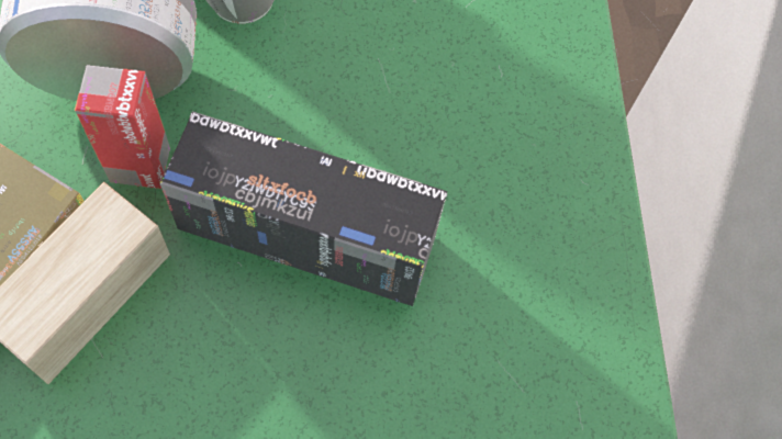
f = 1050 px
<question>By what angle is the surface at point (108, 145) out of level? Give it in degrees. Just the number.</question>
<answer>90</answer>
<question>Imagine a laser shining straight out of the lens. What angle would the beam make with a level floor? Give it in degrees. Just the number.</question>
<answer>69</answer>
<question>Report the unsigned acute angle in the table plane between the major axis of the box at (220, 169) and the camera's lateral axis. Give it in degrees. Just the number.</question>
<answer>18</answer>
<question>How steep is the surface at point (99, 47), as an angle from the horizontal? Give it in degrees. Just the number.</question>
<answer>90</answer>
